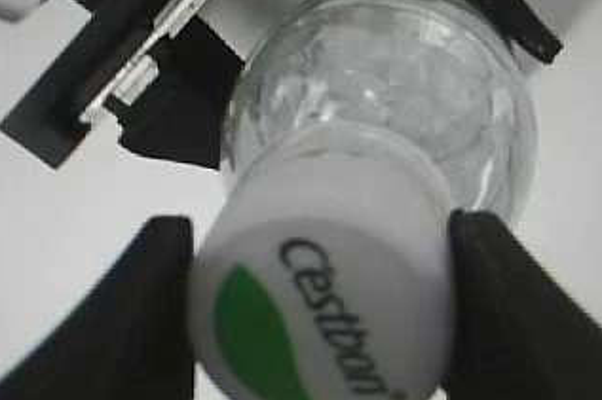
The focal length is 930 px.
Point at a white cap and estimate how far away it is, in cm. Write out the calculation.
Position in the image: (321, 292)
Opposite edges: (192, 280), (451, 280)
Apparent span = 451 − 192 = 259 px
True span ≈ 2.9 cm
Depth = focal length × true span ÷ apparent span = 930 × 2.9 ÷ 259 = 10.4 cm
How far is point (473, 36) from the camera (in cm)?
15.2
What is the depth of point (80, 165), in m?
0.31
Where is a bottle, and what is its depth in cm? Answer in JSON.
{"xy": [380, 116], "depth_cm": 13.9}
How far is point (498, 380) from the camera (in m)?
0.10
